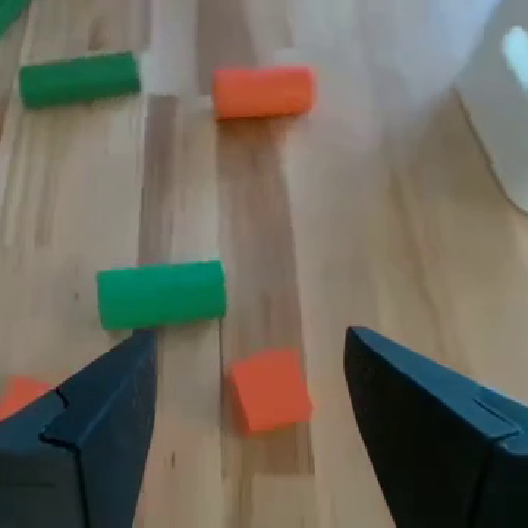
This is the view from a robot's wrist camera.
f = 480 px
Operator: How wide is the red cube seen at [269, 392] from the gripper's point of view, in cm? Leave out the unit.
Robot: 3.3
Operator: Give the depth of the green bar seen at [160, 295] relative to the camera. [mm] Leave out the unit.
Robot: 230
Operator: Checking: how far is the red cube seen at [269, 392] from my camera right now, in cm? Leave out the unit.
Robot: 20.9
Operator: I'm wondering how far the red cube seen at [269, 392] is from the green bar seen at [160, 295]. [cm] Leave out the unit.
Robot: 6.8
